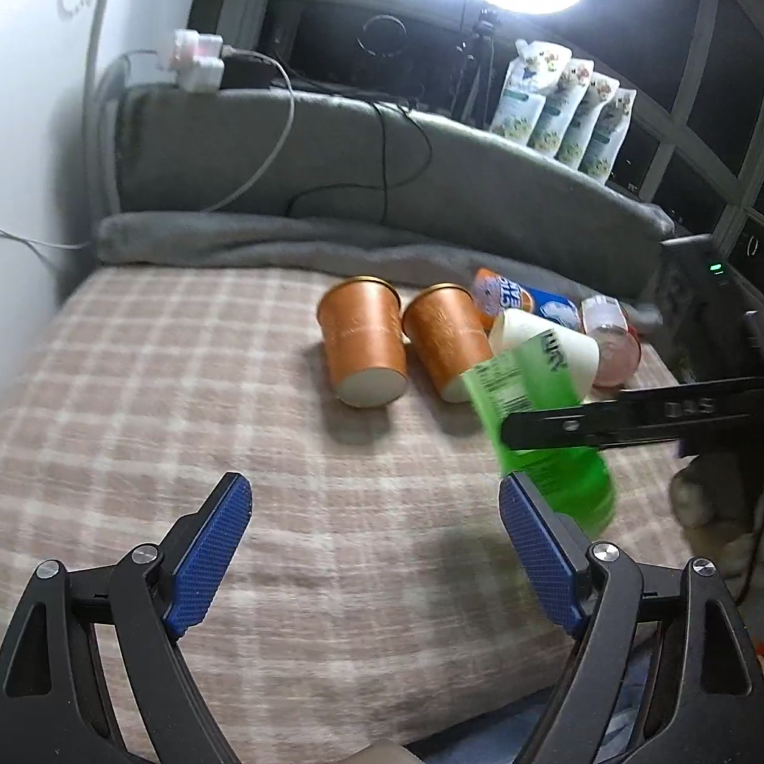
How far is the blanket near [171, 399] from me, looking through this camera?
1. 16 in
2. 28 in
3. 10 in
3
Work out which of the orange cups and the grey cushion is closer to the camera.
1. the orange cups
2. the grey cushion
1
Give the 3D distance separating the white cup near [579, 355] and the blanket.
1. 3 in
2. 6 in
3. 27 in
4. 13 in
4
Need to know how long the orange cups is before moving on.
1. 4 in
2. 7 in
1
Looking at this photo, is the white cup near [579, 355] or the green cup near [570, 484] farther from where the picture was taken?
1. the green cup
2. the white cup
2
